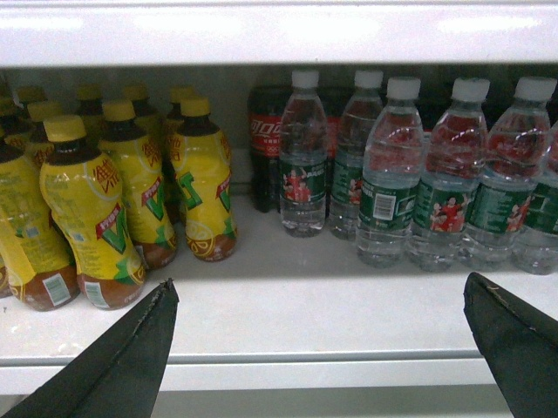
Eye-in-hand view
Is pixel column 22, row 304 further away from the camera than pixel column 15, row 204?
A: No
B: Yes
B
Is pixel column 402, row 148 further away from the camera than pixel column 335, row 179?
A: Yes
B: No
B
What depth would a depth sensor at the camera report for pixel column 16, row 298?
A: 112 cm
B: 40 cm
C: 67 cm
B
